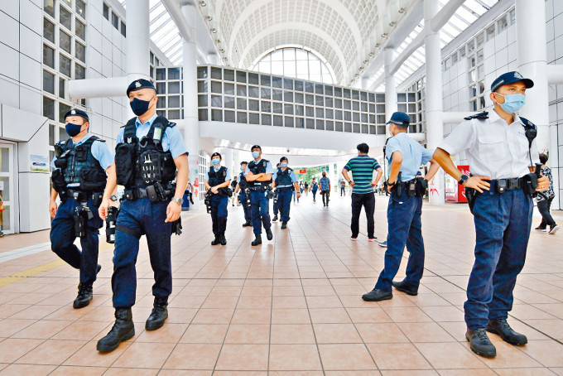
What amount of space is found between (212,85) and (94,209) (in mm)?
17377

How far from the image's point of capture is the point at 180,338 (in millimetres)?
2406

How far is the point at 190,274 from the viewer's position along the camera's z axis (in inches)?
166

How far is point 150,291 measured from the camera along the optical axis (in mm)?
3525

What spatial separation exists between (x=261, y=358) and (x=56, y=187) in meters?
2.68

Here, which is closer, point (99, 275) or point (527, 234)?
point (527, 234)

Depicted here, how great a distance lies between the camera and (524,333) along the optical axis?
2.39 meters

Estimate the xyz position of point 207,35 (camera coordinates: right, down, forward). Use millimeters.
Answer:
(-4745, -9782, 19906)

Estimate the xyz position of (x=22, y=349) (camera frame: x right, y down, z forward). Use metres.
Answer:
(-1.88, 1.18, 2.26)

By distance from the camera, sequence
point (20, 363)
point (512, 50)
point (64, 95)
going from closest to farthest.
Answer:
1. point (20, 363)
2. point (64, 95)
3. point (512, 50)

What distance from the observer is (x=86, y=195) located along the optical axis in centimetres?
311

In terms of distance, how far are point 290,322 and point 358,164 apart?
4.13 metres

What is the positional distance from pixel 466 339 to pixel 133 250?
261cm

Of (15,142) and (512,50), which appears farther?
(512,50)

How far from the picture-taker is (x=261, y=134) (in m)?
20.3

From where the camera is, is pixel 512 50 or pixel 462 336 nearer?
pixel 462 336

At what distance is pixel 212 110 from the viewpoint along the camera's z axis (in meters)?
18.9

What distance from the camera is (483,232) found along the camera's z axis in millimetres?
2201

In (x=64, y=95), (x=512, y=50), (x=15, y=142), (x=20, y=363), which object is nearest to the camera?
(x=20, y=363)

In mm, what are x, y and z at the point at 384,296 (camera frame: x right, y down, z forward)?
(1040, 1090, 3137)

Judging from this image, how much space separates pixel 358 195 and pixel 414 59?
25903 mm

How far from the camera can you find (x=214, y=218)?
6.48 meters

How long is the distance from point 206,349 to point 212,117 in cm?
1789
